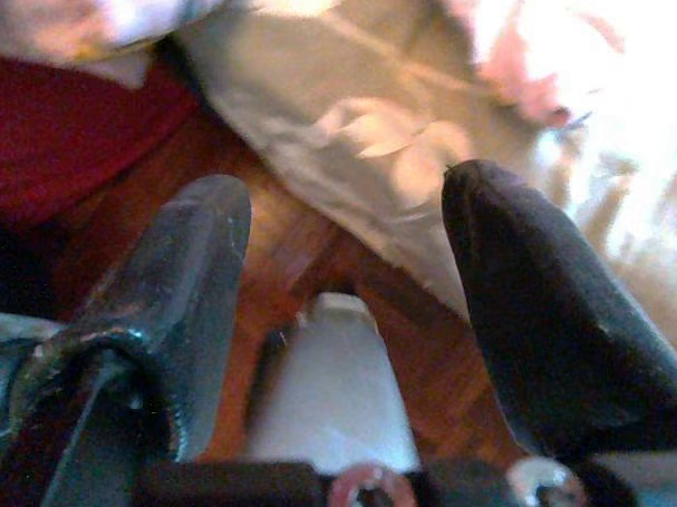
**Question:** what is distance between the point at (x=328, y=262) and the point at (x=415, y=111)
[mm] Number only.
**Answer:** 426

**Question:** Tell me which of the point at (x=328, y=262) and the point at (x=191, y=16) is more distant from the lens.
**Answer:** point at (x=328, y=262)

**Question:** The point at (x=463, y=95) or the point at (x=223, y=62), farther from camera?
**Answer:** point at (x=223, y=62)

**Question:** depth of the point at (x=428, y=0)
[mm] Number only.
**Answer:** 233

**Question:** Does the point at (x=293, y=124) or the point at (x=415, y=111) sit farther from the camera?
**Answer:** point at (x=293, y=124)

